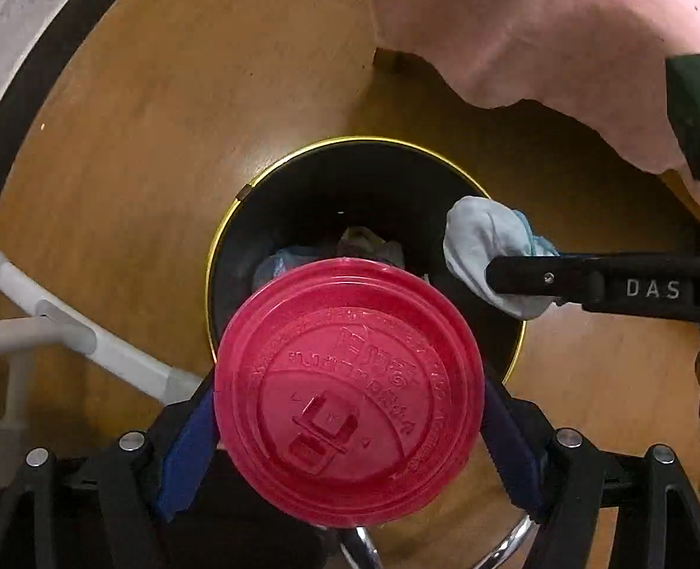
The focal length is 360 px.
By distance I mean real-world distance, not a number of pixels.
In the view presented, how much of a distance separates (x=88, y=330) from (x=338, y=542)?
46.5 centimetres

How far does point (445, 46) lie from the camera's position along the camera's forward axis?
326 millimetres

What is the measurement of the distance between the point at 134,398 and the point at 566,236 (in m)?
0.717

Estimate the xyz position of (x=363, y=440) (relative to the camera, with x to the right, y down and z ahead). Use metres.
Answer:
(0.004, 0.045, 0.097)

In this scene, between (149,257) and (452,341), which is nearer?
(452,341)

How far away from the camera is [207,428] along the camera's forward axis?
0.309 feet

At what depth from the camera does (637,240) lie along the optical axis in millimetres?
527

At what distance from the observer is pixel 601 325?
0.503m

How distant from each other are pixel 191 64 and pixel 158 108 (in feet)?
0.306

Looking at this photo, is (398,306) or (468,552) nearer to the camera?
(398,306)

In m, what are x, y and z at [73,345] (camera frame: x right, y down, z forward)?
(-0.397, 0.090, 0.404)

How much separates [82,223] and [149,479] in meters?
0.554

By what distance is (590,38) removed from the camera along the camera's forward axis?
196 millimetres

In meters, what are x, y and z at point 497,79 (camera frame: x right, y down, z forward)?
(0.155, -0.214, 0.313)

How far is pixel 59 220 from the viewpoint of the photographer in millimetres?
442

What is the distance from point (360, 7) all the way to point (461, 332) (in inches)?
25.41

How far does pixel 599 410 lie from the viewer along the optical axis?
1.646 feet

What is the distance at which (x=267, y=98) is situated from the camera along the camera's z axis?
489mm

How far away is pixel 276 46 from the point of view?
49.2 cm

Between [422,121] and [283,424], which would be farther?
[422,121]

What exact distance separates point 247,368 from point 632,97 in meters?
0.370
